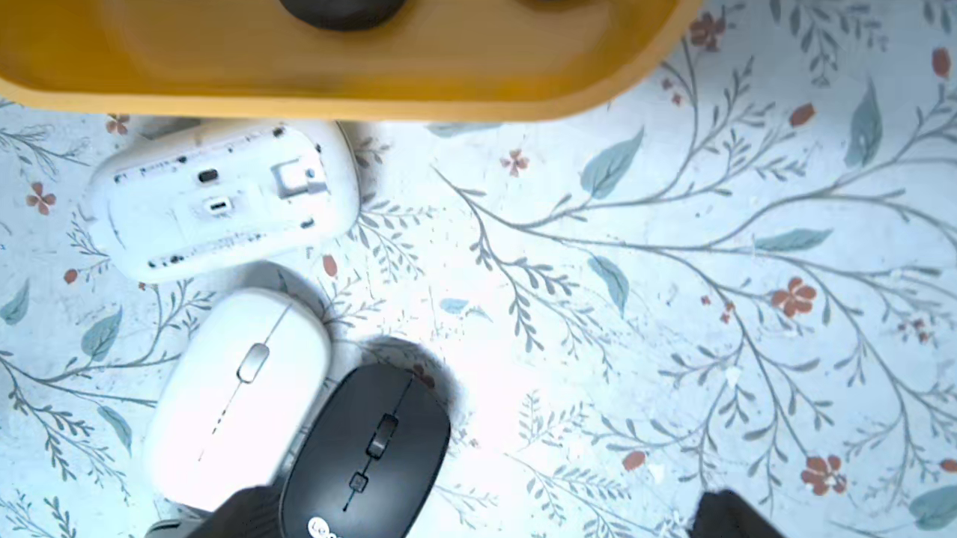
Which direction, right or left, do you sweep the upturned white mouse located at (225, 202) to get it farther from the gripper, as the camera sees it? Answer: left
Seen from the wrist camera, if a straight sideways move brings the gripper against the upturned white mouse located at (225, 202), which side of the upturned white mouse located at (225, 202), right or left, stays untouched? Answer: left
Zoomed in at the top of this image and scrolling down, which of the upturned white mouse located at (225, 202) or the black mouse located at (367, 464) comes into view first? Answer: the upturned white mouse
